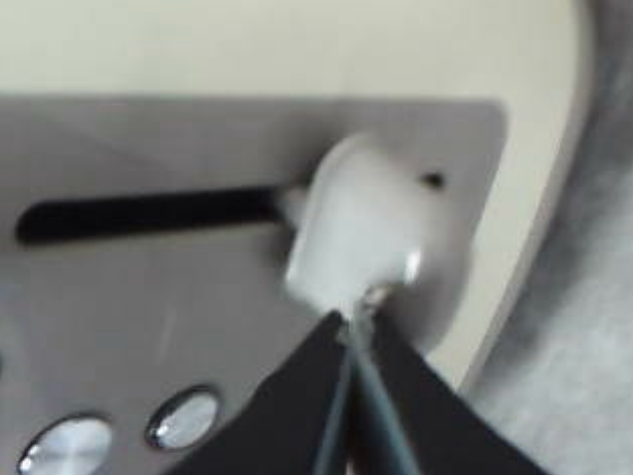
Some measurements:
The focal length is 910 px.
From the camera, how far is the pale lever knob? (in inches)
Roughly 5.3 inches.
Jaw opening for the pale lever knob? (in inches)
Roughly 1.1 inches.
